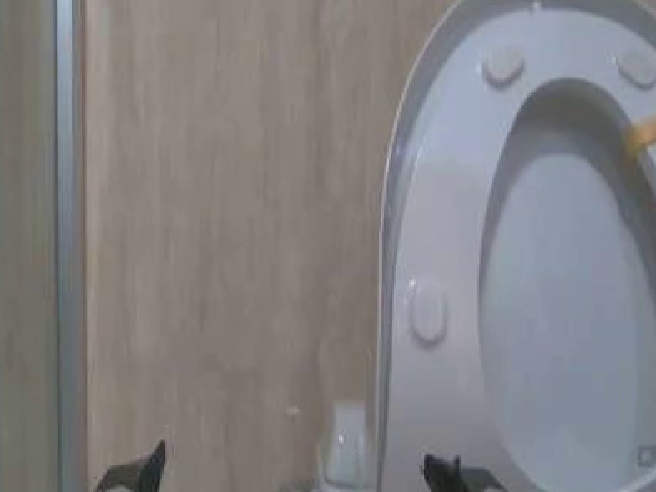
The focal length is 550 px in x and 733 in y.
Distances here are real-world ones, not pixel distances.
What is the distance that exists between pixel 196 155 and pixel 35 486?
40.5 cm

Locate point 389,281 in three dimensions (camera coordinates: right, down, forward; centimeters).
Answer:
(5.1, 2.5, 47.8)

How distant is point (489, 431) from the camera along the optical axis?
46.5cm

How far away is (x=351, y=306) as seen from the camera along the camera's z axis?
2.542ft

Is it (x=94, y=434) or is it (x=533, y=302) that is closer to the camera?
(x=533, y=302)

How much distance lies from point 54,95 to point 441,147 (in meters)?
0.52

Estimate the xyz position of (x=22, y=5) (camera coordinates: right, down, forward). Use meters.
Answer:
(-0.415, -0.244, 0.706)

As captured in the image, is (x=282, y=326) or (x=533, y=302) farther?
(x=282, y=326)

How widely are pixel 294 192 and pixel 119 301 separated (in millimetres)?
276

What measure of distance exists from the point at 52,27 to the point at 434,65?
51.1cm

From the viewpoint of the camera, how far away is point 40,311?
68.0 centimetres

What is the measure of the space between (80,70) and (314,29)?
1.098 feet

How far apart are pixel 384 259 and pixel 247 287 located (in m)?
0.33

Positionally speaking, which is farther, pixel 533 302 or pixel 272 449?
pixel 272 449

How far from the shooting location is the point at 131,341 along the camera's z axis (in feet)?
2.41

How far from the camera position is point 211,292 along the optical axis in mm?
753

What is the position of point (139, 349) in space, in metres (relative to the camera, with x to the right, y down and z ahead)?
(-0.271, 0.112, 0.734)

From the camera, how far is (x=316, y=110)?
2.595 ft

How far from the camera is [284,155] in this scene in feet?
2.56

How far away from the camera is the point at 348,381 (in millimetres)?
765

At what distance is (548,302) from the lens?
0.56m
